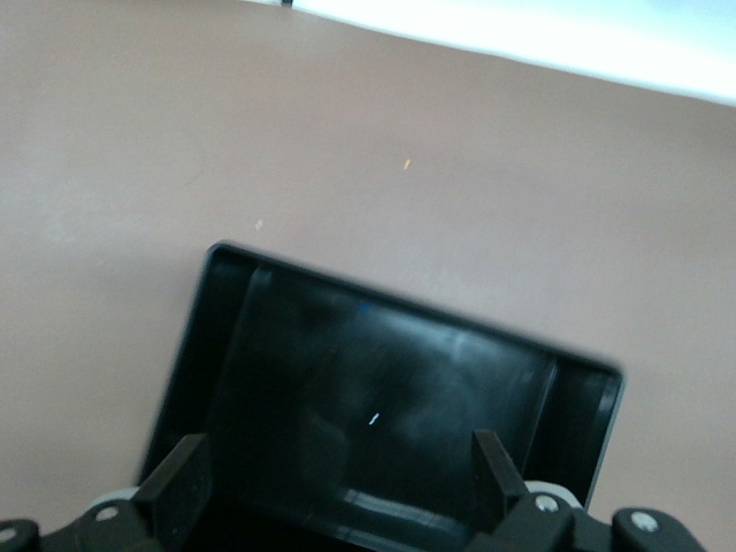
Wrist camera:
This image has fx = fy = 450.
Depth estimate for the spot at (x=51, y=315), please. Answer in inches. approximately 16.9 in
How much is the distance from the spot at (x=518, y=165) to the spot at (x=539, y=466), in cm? approximately 27.9 cm
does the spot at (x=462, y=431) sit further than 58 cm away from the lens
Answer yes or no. no
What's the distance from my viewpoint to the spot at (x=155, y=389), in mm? approximately 428 mm
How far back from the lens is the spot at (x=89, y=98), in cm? approximately 43.2 cm
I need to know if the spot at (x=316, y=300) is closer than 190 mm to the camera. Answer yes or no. no
